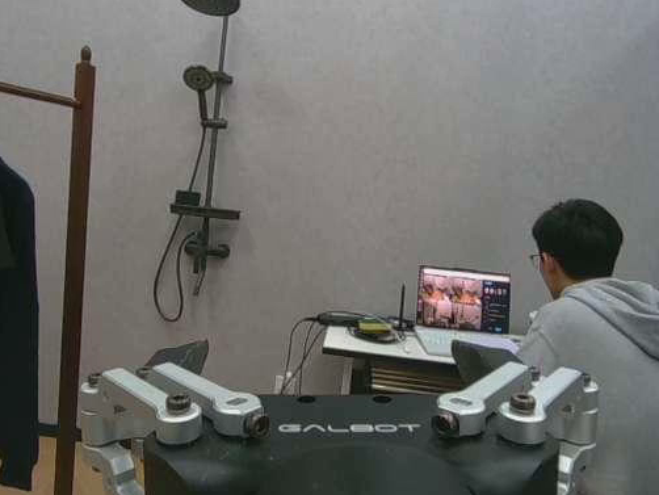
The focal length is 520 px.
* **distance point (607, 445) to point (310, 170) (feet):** 5
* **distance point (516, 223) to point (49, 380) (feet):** 7
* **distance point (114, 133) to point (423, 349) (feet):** 5
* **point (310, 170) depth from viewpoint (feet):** 7
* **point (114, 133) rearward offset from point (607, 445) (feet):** 4
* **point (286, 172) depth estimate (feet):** 7
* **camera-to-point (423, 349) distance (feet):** 6
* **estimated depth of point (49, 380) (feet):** 7
